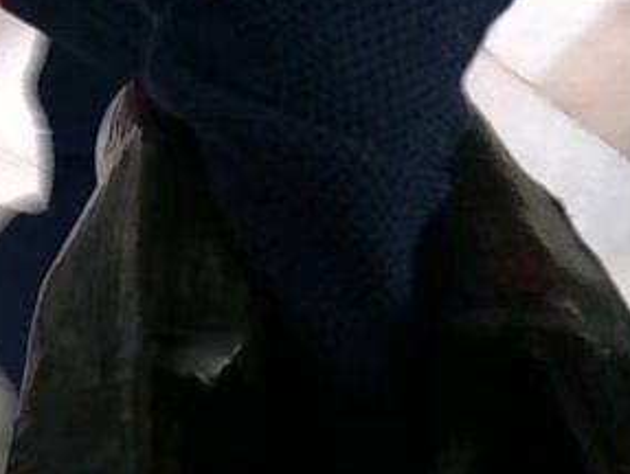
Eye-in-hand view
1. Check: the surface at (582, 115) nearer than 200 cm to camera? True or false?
true
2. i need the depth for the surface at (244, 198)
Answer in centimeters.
Close to 6.0 cm.
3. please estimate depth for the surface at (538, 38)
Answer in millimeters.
Approximately 880 mm.
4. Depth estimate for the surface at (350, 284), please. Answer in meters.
Estimated at 0.060 m.
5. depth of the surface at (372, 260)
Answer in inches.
It's roughly 2.4 in from the lens.
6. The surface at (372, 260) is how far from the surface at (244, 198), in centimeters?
0.9 cm or so.
